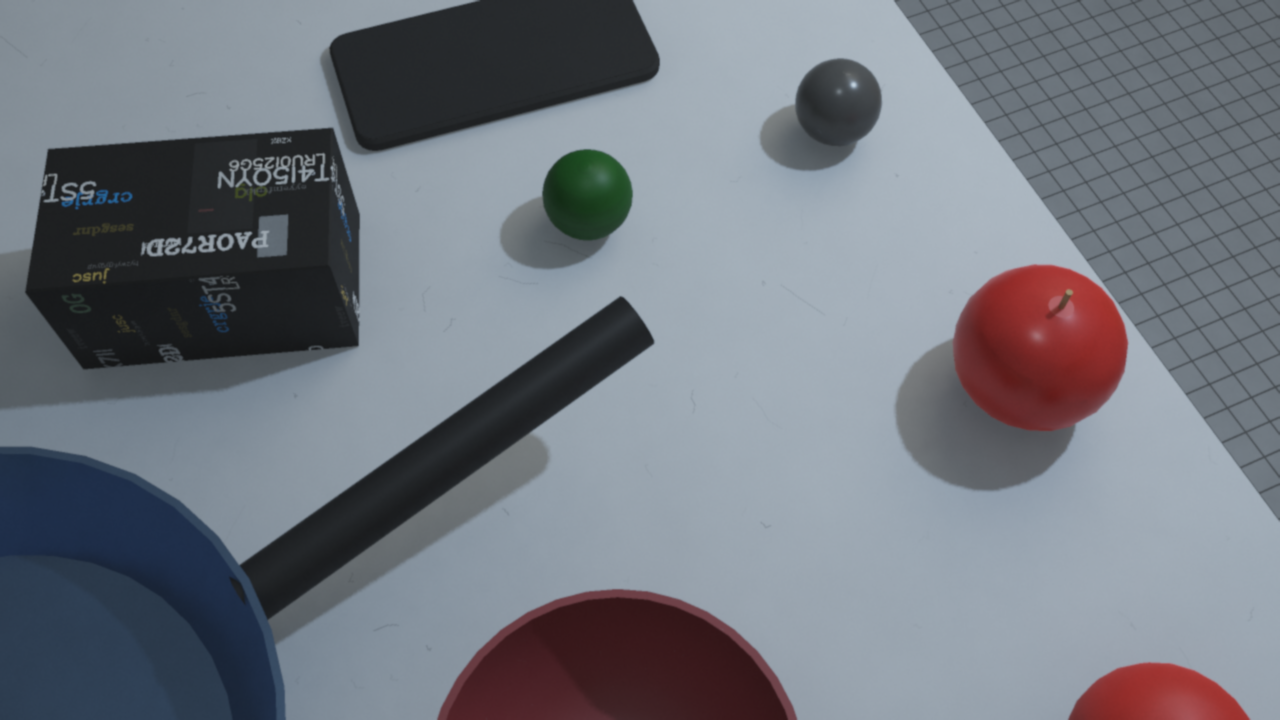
Check: the ball near (587, 194) nearer than 30 inches to camera? True or false? true
Which one is less deep in the scene, the point at (140, 709) or the phone near (485, 64)? Tell me briefly. It looks like the point at (140, 709) is nearer.
At what distance from the camera does the box near (198, 248) appear in inches? Tell me briefly. I'd estimate 19.5 inches.
Tell me how far into the scene the point at (300, 593) sits, measured from the camera. Measure in inches. Tell me briefly. About 17.8 inches.
